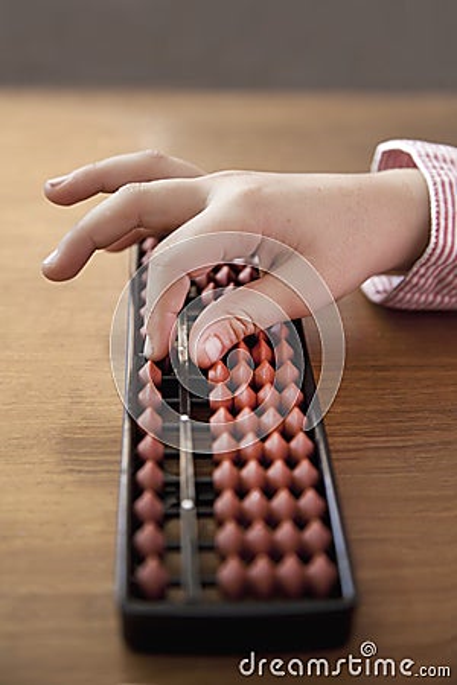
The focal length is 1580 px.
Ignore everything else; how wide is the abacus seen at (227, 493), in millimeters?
70mm, roughly.

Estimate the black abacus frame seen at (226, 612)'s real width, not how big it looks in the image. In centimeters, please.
7.2cm, roughly.

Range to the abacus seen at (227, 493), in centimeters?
52.1cm from the camera.

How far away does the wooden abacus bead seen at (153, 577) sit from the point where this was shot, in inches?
Roughly 19.1in.

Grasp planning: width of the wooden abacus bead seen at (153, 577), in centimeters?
I'd estimate 1.3cm.

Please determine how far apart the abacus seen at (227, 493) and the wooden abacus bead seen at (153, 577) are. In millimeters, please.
Around 48mm.

